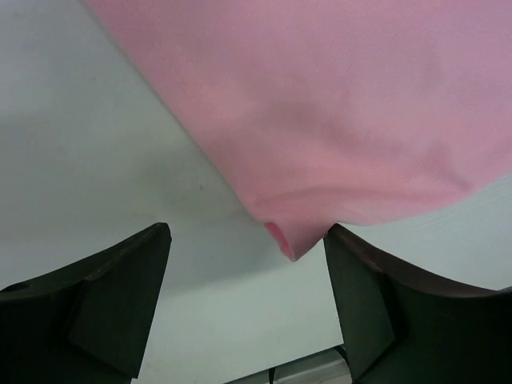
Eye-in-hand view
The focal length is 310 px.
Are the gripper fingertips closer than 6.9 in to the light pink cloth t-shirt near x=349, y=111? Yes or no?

Yes.

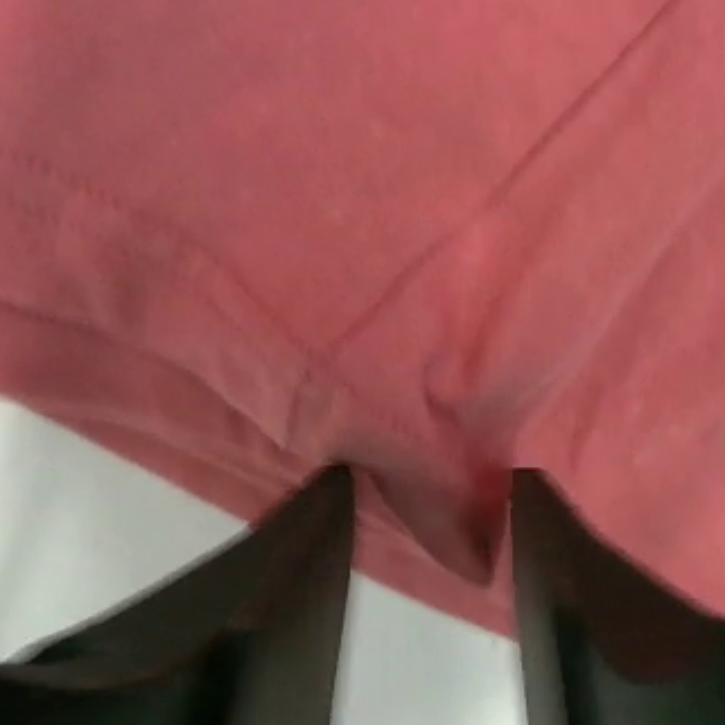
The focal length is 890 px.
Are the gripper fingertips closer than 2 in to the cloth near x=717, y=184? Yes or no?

No.

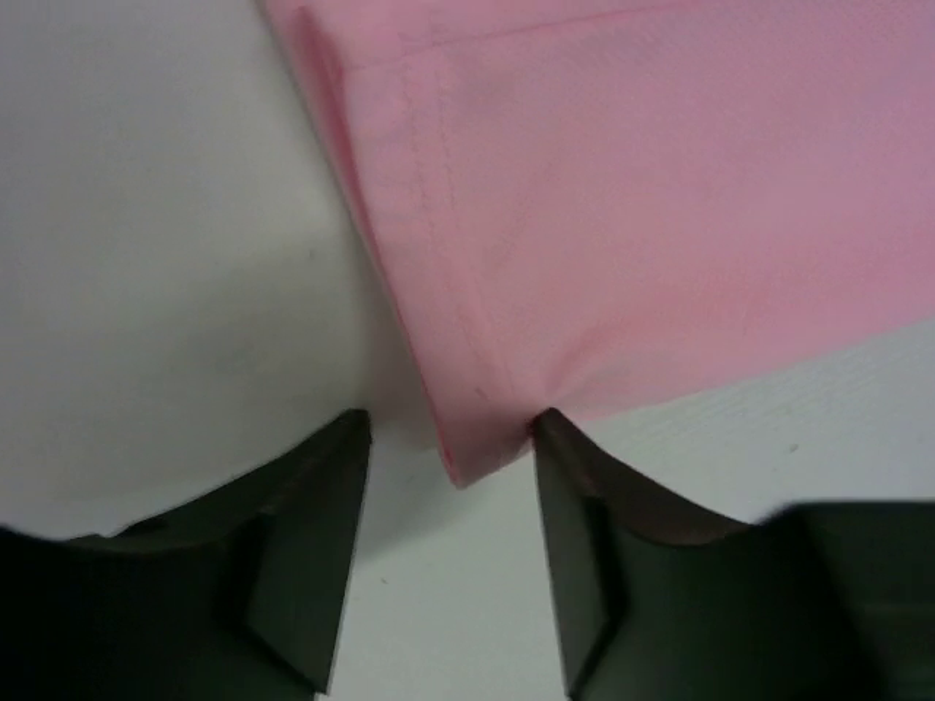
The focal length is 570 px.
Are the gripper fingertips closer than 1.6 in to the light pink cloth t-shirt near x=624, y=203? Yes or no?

No.

